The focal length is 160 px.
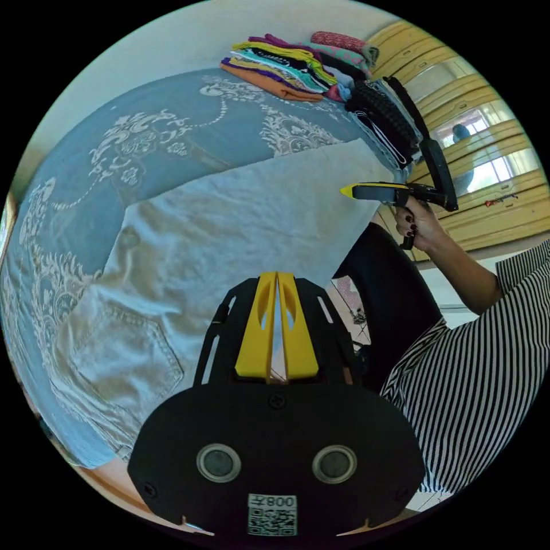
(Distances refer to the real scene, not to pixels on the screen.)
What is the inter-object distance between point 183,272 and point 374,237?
1.806ft

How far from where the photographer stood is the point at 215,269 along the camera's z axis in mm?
295

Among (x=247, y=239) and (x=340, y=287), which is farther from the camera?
(x=340, y=287)

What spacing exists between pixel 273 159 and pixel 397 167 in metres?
0.917

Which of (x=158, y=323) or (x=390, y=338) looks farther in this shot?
(x=390, y=338)

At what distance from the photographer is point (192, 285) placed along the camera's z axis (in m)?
0.274

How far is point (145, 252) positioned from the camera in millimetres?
242

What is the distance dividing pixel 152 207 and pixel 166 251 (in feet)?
0.368

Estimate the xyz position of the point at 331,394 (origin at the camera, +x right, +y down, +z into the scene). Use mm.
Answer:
(19, 42, 48)

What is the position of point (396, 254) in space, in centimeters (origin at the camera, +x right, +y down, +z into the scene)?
(38.3, -8.0, 43.4)

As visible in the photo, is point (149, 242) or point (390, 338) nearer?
point (149, 242)

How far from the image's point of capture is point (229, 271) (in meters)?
0.307

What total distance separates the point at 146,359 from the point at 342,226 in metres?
0.567

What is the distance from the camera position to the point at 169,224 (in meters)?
0.267

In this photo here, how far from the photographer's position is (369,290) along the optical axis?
0.488 m

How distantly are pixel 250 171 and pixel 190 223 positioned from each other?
197 millimetres

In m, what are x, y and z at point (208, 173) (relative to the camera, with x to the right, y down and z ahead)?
(-0.175, -0.265, 0.330)

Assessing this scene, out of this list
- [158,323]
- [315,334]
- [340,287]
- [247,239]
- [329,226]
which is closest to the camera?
[315,334]

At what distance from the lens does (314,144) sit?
475 millimetres

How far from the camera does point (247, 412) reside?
0.043 meters

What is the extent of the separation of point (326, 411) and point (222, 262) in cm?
29.9

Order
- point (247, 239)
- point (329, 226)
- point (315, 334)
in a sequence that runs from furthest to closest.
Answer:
1. point (329, 226)
2. point (247, 239)
3. point (315, 334)

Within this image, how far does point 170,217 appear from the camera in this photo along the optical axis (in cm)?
26.8
